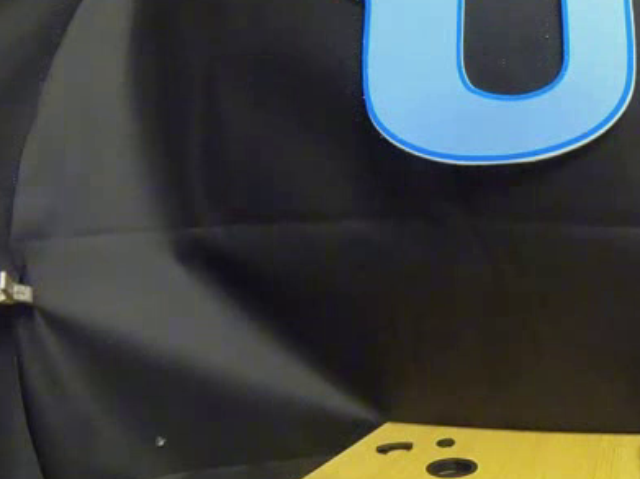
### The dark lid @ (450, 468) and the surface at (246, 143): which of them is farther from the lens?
the surface at (246, 143)

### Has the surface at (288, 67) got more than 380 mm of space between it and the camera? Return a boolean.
true

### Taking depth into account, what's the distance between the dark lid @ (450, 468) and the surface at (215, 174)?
around 49.5 cm

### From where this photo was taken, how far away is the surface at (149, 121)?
around 71.7 cm

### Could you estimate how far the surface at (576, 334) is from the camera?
around 51.3 cm

